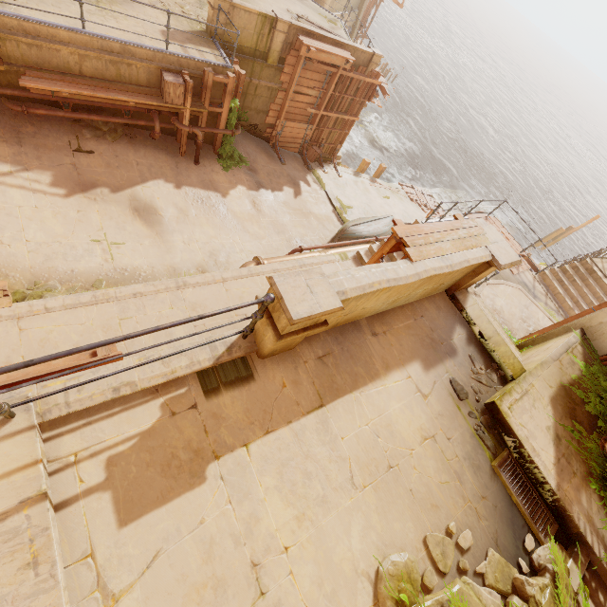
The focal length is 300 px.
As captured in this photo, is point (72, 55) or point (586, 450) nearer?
point (586, 450)

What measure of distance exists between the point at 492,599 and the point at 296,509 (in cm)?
243

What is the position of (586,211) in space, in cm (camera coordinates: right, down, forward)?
(4757, -1554, 5100)

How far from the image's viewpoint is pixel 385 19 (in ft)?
208

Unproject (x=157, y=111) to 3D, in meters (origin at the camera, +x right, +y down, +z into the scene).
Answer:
(-4.81, -6.35, 10.03)

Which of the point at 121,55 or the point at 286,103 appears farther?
the point at 286,103

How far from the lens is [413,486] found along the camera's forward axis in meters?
3.71

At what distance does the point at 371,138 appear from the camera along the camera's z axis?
29094mm

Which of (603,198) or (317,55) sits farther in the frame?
(603,198)

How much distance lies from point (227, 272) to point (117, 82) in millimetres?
6657

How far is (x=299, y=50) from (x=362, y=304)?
12745mm

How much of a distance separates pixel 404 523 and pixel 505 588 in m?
1.40

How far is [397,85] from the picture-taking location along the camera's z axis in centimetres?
4334

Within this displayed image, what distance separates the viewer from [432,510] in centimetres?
364

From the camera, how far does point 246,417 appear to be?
10.9 feet

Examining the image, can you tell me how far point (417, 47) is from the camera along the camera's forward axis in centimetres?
6212

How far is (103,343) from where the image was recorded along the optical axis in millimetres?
2119

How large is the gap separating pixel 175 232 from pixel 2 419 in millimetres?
8229

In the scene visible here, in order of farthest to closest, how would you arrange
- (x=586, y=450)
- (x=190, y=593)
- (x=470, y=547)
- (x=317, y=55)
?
(x=317, y=55), (x=586, y=450), (x=470, y=547), (x=190, y=593)

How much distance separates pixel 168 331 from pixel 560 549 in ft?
24.8

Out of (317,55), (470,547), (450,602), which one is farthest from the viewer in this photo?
(317,55)

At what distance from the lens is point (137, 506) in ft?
8.50

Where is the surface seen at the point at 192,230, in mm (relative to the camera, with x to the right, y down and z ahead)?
(-3744, -2437, 10195)
